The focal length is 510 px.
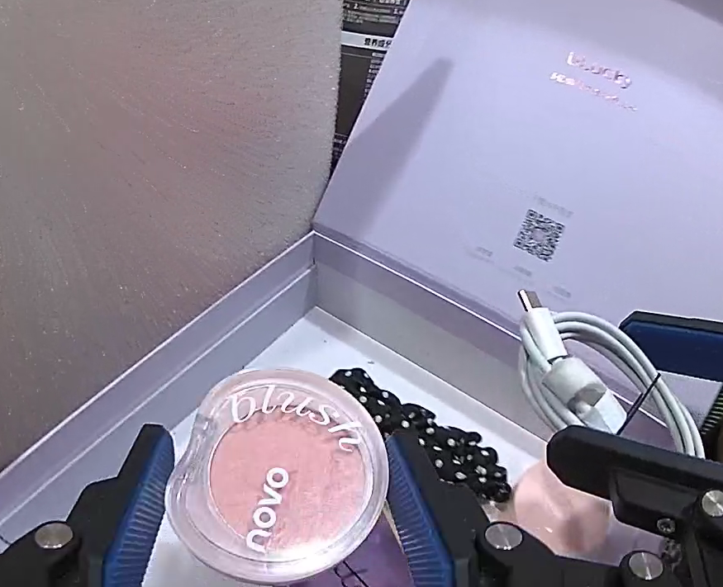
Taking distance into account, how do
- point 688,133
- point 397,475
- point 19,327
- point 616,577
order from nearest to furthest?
point 616,577
point 397,475
point 19,327
point 688,133

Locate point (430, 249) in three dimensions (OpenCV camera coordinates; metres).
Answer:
(0.034, -0.021, 0.245)

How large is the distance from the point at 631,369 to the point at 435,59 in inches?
7.14

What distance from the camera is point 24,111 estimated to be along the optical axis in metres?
0.134

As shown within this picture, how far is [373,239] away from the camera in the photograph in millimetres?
257

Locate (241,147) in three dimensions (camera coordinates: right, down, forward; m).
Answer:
(-0.050, -0.064, 0.209)

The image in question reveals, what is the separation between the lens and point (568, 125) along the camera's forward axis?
22.0 centimetres

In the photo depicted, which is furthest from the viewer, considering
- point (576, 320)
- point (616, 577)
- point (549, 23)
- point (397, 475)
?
point (549, 23)

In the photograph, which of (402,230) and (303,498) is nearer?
(303,498)

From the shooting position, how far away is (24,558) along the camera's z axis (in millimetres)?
60

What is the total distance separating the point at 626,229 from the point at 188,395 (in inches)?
8.74

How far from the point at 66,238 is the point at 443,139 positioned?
0.179m

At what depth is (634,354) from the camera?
0.487 feet

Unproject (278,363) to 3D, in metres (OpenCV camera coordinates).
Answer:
(-0.045, 0.039, 0.273)

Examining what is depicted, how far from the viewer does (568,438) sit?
0.380 ft

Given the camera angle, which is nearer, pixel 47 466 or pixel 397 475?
pixel 397 475

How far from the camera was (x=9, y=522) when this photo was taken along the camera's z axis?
0.154 m

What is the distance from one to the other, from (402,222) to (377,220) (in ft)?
0.046

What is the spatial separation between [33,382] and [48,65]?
141mm

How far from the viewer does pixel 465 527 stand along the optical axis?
0.277ft

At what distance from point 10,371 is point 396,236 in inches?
7.63

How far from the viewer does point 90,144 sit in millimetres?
159
